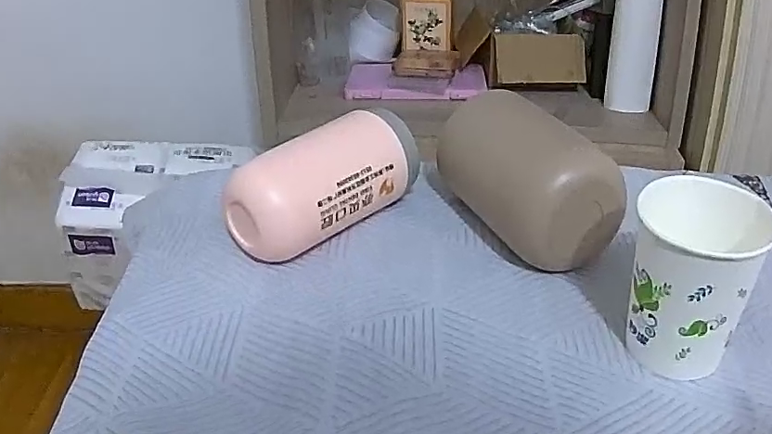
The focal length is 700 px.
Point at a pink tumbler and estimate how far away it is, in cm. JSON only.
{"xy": [354, 165], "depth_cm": 38.7}
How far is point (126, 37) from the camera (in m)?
1.061
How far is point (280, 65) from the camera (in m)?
0.775
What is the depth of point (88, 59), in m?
1.083
